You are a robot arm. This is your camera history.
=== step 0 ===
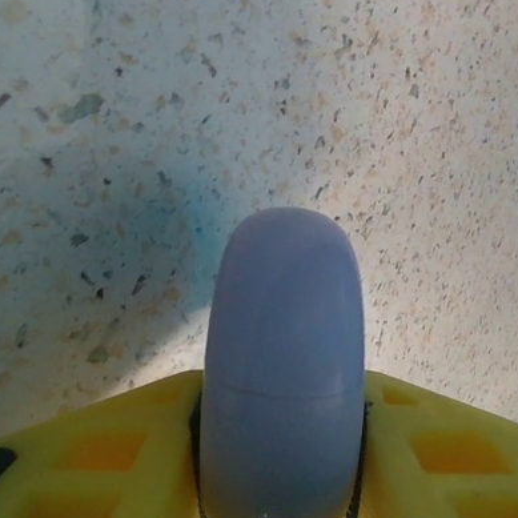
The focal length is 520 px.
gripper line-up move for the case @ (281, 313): right: 0.0 centimetres and up: 3.0 centimetres
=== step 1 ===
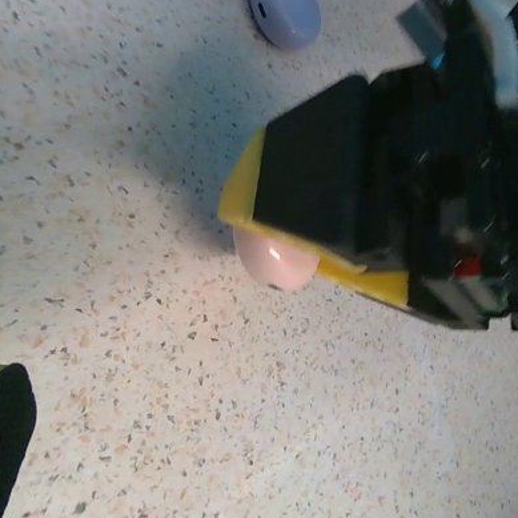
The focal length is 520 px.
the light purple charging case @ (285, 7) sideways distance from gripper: right: 0.2 centimetres
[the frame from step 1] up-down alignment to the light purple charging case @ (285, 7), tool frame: up: 4.0 centimetres
